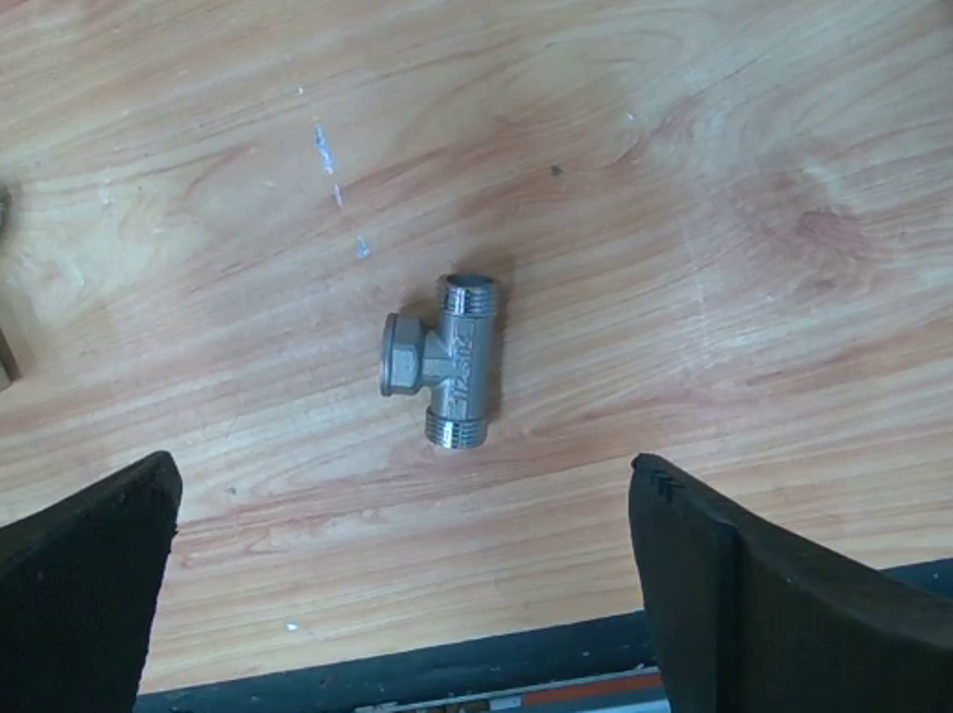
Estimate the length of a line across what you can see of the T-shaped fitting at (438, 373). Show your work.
Real span ≈ 5.2 cm
Opposite edges: (435, 444), (444, 276)
Apparent span = sqrt((444 - 435)^2 + (444 - 276)^2) = 168 px
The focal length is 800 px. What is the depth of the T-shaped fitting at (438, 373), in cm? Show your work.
Depth = focal length * real span / apparent span = 800 * 5.2 / 168 = 24.8 cm
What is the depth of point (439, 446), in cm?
26.7
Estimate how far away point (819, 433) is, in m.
0.244
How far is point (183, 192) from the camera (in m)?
0.256
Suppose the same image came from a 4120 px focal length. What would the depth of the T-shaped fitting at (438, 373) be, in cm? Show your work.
Depth = focal length * real span / apparent span = 4120 * 5.2 / 168 = 127.5 cm
